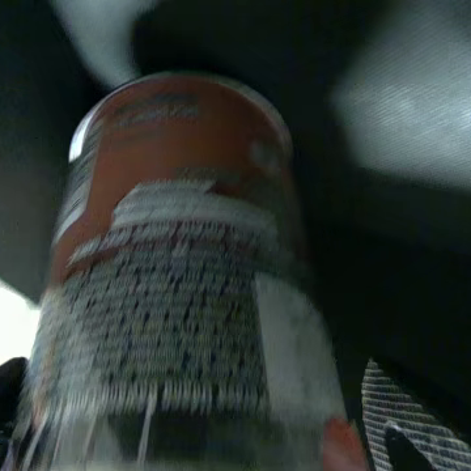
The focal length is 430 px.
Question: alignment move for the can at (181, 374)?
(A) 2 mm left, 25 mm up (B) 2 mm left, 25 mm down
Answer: A

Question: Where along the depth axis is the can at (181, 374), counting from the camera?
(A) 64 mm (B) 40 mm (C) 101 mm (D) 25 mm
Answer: A

